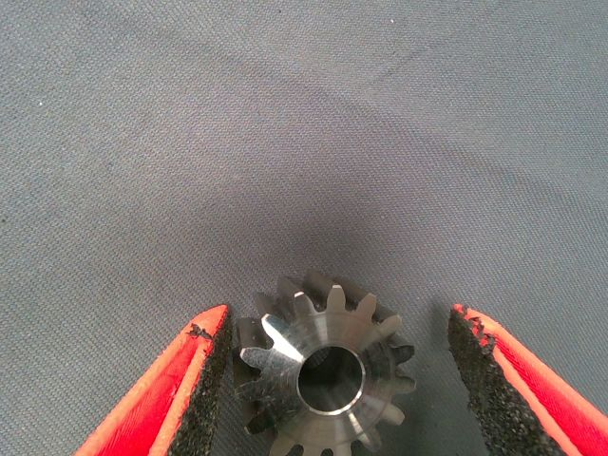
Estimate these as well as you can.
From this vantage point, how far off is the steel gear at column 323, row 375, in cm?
approximately 8.7 cm

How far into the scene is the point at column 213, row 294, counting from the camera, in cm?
approximately 10.2 cm

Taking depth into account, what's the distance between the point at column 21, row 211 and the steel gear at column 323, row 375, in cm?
approximately 8.6 cm

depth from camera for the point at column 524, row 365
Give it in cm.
approximately 6.9 cm

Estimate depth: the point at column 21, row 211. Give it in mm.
approximately 91 mm

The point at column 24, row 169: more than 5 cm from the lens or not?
yes

